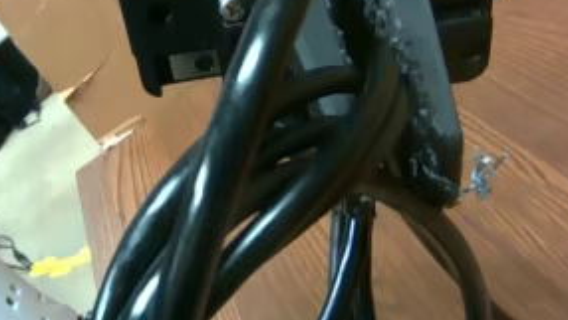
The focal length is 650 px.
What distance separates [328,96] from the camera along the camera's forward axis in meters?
0.10

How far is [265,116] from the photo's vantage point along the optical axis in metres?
0.07

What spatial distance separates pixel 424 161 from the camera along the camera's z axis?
11.6 centimetres

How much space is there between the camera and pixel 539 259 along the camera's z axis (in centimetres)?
51.8

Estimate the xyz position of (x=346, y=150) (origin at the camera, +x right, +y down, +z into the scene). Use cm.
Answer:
(0.8, -0.1, 9.1)

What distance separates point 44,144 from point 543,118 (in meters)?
2.86

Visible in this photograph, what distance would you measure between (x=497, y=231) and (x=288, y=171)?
1.611 ft

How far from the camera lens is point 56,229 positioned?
2.46 meters

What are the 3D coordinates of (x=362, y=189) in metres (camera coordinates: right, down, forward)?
(0.011, 0.004, 0.103)

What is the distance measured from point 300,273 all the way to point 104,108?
0.46 meters

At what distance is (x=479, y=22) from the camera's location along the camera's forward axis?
0.612ft

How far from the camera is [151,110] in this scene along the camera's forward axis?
962 millimetres

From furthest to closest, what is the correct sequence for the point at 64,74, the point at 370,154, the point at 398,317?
the point at 64,74 > the point at 398,317 > the point at 370,154

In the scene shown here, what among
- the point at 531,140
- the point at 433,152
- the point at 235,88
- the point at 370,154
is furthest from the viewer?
the point at 531,140

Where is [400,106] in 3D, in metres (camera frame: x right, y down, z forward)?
(0.016, -0.008, 0.100)

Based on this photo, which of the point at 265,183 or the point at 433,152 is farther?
the point at 433,152

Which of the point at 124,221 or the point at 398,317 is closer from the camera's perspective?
the point at 398,317

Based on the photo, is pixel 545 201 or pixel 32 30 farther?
pixel 32 30

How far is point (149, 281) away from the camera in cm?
7.3

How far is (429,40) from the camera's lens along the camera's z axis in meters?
0.12

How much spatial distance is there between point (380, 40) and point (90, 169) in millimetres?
884

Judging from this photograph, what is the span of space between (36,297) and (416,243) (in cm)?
31.9

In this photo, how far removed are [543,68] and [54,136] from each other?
283.1cm
